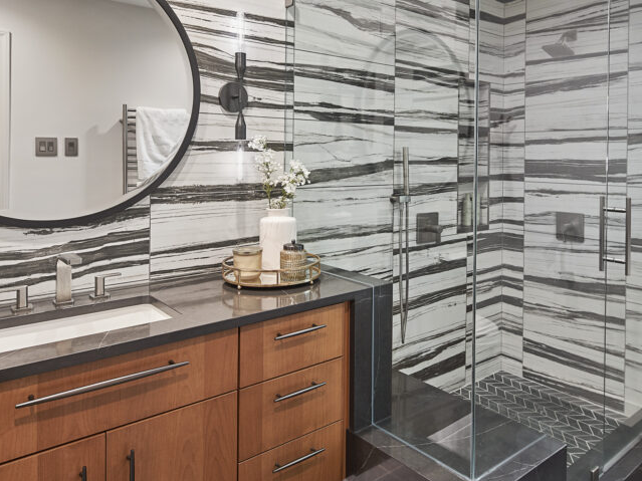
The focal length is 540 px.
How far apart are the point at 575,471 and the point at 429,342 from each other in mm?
789

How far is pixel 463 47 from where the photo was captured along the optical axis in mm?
1608

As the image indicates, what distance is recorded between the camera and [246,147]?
2.36 metres

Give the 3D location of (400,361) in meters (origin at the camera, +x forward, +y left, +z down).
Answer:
(1.95, -0.29, 0.44)

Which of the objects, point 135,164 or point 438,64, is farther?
point 135,164

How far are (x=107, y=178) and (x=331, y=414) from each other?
1.18 metres

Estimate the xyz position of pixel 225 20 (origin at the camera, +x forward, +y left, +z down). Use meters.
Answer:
(2.26, 0.38, -0.89)

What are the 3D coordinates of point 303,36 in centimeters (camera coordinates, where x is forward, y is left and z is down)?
(236, 7, -87)

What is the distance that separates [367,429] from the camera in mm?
2021

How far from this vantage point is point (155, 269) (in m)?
2.15

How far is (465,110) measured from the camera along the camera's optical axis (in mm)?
1604

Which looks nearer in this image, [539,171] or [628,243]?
[539,171]

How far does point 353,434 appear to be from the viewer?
2.01m

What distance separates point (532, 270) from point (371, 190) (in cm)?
64

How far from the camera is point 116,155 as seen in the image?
78.8 inches

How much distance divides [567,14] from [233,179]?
1.40 m

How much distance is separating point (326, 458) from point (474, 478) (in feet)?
1.90

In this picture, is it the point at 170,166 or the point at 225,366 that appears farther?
the point at 170,166

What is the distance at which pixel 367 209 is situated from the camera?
6.68 feet

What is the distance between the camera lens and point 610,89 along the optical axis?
6.78 ft

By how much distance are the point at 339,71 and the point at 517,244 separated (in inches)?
37.9
